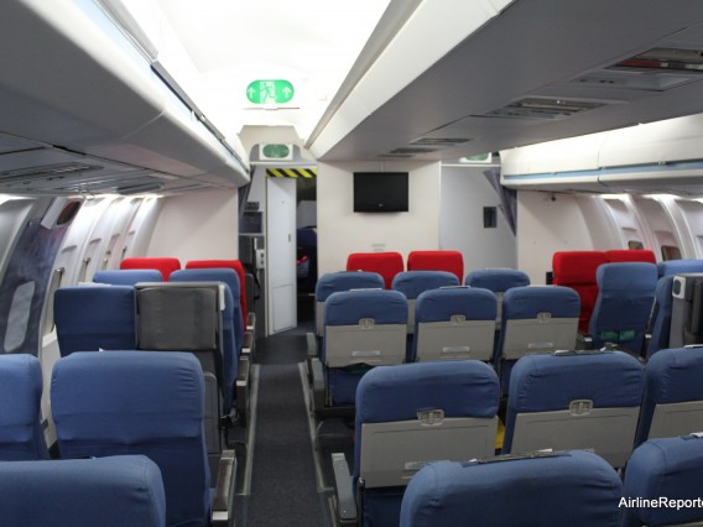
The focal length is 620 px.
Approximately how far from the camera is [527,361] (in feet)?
9.81

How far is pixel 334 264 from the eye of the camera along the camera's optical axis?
984 cm

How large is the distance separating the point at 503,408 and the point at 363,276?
1.96 meters

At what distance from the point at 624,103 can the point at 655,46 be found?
1534mm

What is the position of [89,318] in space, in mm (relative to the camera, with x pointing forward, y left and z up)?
(4402, 1849, -390)

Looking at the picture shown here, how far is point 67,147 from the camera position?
8.74 feet

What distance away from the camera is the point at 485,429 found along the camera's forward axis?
3.05 m

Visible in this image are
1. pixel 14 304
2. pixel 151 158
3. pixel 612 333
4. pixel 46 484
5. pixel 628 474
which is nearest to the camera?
pixel 46 484

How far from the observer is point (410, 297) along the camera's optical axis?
683 cm

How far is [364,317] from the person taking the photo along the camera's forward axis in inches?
201

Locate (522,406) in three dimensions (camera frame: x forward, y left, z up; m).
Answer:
(3.00, -0.84, -0.70)

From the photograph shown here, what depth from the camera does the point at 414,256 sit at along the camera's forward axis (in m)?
8.55

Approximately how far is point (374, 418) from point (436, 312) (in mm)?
2188

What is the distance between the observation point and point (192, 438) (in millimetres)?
2937

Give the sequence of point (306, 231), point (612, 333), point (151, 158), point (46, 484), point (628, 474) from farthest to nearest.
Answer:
point (306, 231) > point (612, 333) > point (151, 158) > point (628, 474) > point (46, 484)

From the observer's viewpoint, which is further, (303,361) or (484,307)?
(303,361)

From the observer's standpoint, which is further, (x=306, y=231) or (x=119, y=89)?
(x=306, y=231)

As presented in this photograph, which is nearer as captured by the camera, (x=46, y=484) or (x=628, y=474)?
(x=46, y=484)

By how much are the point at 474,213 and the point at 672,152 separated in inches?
271

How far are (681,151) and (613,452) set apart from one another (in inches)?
125

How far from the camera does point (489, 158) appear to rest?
38.2 feet

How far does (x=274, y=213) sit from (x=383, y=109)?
6716 millimetres

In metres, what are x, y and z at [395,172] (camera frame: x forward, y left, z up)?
(9.72, -0.70, 1.44)
